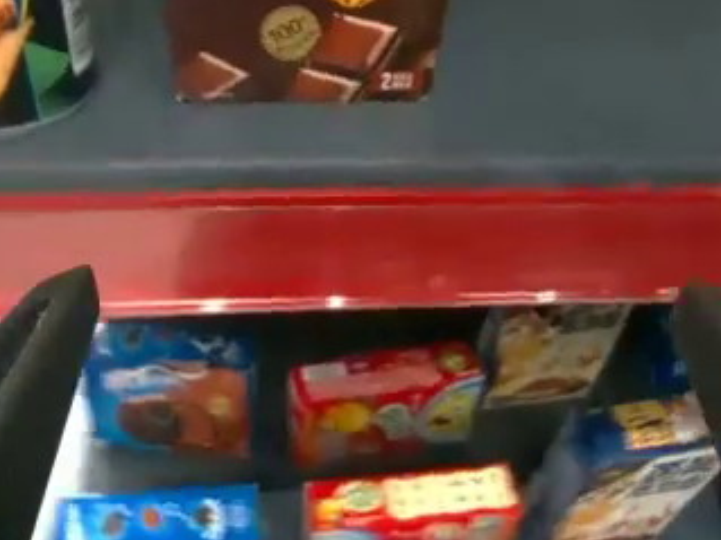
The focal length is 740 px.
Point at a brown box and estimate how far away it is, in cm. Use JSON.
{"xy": [303, 3], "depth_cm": 22.7}
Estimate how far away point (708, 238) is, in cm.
25.2
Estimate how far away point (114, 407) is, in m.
0.585
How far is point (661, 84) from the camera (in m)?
0.272
